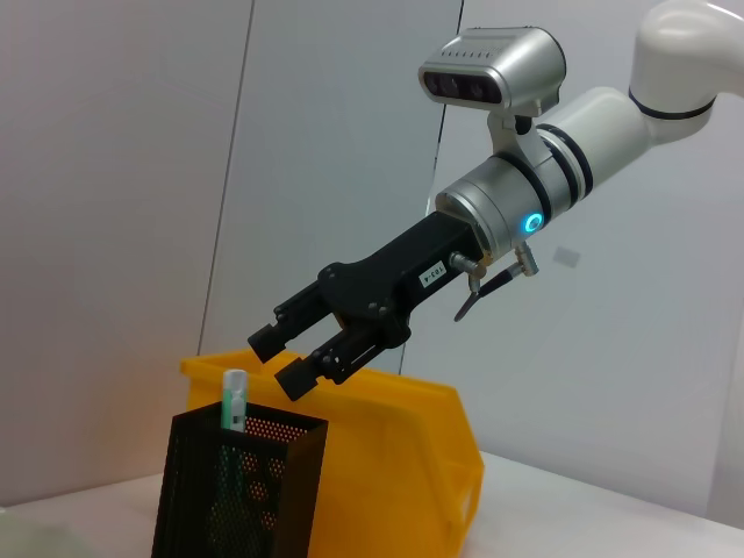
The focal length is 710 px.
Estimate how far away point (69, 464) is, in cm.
55.1
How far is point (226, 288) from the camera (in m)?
0.667
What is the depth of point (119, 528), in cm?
50.8
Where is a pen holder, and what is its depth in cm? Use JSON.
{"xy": [238, 491], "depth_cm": 39.3}
